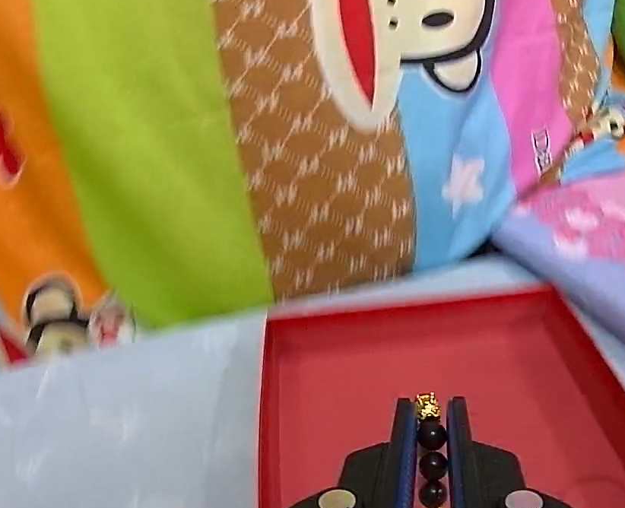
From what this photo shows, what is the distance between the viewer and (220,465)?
30.6cm

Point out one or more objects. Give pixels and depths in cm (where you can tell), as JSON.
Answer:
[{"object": "dark bead bracelet", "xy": [432, 467]}, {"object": "shallow red box", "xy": [309, 404], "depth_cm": 34.1}]

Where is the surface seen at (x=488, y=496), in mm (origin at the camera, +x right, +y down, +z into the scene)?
(29, 43, 70)

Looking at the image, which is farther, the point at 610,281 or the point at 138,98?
the point at 610,281

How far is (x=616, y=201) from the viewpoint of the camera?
0.474m

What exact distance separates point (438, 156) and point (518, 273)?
0.494 ft

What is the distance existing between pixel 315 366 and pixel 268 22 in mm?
274

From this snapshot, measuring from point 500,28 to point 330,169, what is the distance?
0.244 m

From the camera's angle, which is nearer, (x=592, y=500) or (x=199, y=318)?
(x=592, y=500)

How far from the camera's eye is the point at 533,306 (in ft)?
1.180

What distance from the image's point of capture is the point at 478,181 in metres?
0.443

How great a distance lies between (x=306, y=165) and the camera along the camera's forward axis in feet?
1.241

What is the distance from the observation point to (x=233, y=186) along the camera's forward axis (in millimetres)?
376

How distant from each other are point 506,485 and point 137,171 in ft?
1.118

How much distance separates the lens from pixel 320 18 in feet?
1.115

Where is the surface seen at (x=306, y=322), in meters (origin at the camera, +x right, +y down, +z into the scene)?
(-0.005, 0.053, 0.366)

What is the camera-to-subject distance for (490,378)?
33.6cm

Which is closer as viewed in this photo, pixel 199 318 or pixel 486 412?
pixel 486 412
